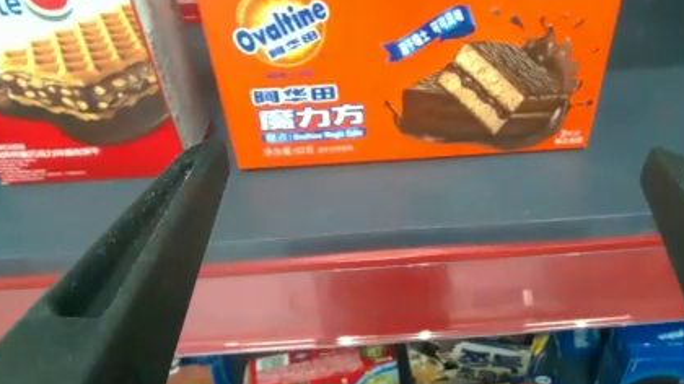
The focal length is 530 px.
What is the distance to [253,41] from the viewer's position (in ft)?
0.69

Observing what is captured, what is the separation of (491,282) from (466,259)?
0.046 ft

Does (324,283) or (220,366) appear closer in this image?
(324,283)

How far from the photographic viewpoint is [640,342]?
1.507ft

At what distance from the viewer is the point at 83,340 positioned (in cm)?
7.8

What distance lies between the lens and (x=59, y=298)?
0.09m

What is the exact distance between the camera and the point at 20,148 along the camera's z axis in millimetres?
248

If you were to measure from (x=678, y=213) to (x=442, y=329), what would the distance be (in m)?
0.12

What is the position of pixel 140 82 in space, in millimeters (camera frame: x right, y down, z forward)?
(-80, -44, 225)

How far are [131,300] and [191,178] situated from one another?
0.03 meters

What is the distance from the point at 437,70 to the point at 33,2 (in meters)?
0.15

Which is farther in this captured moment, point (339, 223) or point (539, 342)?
point (539, 342)

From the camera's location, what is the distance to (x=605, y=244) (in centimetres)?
20.7

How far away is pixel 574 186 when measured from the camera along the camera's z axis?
22.7 centimetres

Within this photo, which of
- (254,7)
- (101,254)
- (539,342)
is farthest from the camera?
(539,342)

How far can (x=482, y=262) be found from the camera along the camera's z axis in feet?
0.68

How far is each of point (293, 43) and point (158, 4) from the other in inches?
2.27

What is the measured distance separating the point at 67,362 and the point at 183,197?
0.04 meters

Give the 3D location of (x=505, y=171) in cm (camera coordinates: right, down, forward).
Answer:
(7.3, -0.9, 23.7)

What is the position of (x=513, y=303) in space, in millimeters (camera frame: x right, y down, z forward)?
(69, 45, 212)

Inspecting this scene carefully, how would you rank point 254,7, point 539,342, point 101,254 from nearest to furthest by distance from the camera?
point 101,254 → point 254,7 → point 539,342

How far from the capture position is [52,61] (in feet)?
0.72

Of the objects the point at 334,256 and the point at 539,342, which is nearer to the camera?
the point at 334,256
